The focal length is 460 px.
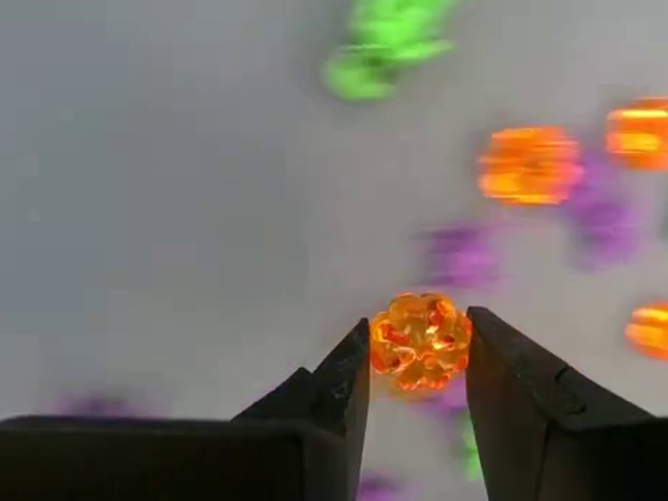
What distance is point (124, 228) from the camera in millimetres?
108

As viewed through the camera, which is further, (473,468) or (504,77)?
(473,468)

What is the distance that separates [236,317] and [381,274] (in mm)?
42

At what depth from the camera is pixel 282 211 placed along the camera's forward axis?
0.118m

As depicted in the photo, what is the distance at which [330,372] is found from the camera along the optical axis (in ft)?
0.238

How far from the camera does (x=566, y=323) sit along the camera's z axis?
0.519 ft

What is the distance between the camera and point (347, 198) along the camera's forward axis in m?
0.122

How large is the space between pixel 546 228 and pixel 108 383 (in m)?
0.136

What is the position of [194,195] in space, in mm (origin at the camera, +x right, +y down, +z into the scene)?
(-33, -13, 111)

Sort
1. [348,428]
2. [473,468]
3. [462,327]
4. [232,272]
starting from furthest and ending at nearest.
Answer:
[473,468] > [232,272] > [462,327] > [348,428]

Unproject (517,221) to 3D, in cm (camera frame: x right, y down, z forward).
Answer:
(5.8, -0.9, 14.1)

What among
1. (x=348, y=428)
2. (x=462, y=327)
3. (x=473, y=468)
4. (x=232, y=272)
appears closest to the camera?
(x=348, y=428)

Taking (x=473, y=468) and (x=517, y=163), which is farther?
(x=473, y=468)

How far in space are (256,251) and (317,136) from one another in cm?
3.3

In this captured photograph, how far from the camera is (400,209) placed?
128mm

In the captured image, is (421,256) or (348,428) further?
(421,256)

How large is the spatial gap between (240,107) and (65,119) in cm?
3.7

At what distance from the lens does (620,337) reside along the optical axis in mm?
169

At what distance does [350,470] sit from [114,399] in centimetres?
7.4

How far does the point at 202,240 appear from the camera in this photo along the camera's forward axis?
0.114m

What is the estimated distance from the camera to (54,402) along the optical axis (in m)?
0.112

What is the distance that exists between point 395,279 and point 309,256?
0.027 meters

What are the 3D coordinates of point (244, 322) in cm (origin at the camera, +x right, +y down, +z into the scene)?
(-2.4, 1.9, 12.2)
